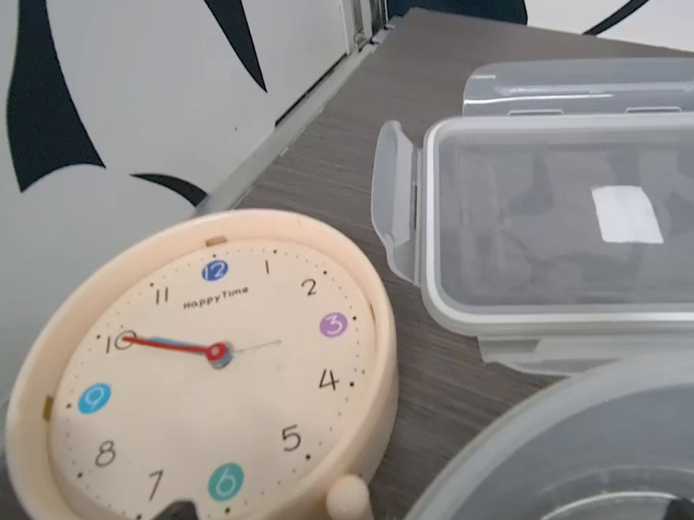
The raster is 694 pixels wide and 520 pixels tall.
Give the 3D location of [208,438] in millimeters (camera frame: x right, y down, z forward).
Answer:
(-44, 55, 166)

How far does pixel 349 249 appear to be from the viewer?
0.188m

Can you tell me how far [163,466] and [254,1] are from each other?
11.89 inches

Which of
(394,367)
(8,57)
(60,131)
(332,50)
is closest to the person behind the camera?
(394,367)

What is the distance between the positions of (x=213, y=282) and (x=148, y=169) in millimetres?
144

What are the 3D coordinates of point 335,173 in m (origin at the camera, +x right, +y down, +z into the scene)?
(-0.004, -0.048, 0.287)

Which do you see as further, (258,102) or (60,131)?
(258,102)

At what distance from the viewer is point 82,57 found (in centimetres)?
27.0

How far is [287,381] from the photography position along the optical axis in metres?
0.172

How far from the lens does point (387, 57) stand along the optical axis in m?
0.373

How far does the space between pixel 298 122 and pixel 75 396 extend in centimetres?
25.7

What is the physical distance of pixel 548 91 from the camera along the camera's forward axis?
279 millimetres

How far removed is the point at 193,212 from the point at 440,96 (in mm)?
192

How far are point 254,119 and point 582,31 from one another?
28.1 centimetres

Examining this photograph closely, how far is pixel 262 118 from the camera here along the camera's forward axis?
1.262 feet

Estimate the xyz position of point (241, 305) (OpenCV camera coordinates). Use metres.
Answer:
(-0.040, 0.017, 0.197)

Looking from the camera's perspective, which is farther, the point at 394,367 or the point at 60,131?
the point at 60,131

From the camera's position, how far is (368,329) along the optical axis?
0.580ft

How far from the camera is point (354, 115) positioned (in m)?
0.326

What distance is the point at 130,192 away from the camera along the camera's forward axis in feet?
1.026

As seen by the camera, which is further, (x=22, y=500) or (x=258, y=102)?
(x=258, y=102)

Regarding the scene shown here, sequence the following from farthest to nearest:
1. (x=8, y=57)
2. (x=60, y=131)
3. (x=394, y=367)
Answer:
1. (x=60, y=131)
2. (x=8, y=57)
3. (x=394, y=367)

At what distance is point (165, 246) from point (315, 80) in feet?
0.826
